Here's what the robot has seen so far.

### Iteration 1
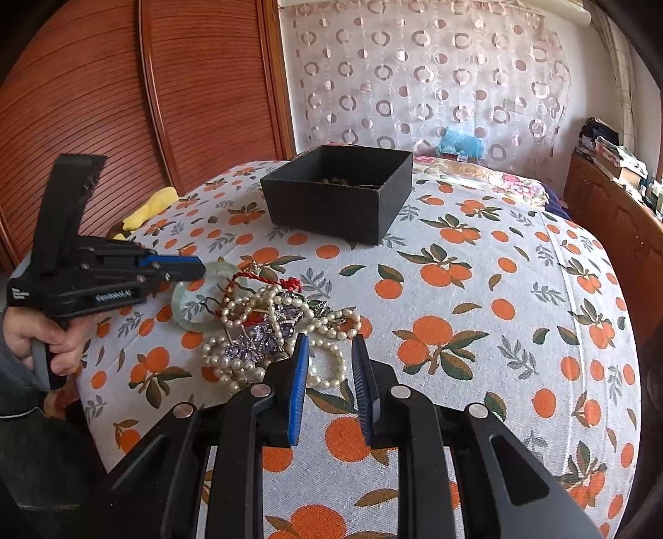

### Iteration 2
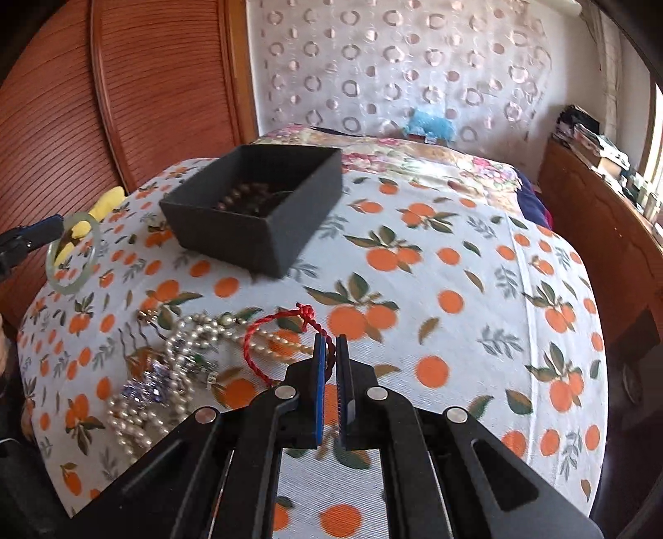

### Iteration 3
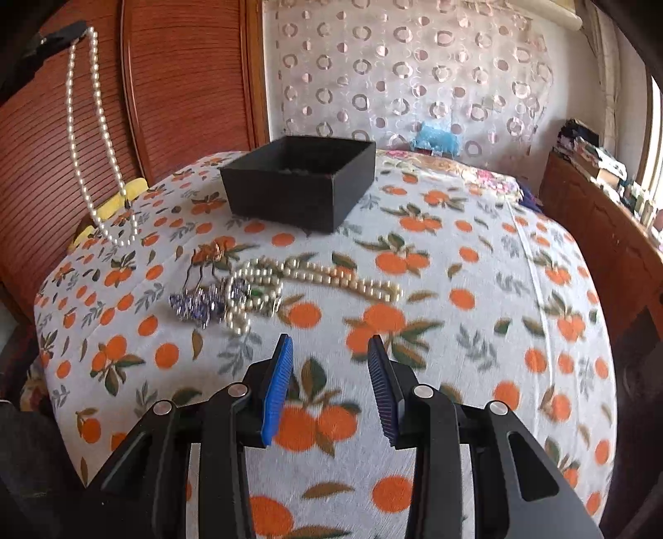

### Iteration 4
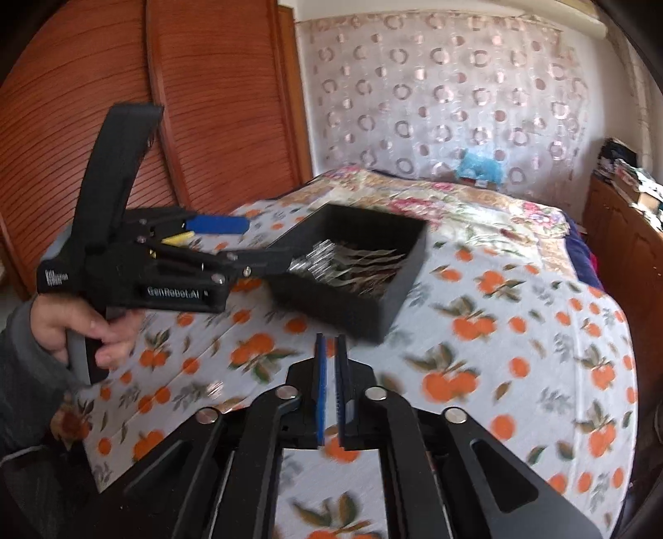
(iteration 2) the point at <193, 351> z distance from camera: 15 cm
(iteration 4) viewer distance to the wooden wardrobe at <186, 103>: 68 cm
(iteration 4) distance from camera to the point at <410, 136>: 174 cm
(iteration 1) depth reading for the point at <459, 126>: 155 cm
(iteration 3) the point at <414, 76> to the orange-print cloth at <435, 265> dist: 203 cm
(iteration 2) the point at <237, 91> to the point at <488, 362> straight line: 150 cm
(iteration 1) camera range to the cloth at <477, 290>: 18 cm
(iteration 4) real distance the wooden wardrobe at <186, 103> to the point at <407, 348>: 106 cm
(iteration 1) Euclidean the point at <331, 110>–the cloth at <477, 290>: 227 cm
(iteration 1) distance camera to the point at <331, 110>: 189 cm
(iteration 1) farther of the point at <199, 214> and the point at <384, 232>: the point at <199, 214>
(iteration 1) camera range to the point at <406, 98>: 157 cm
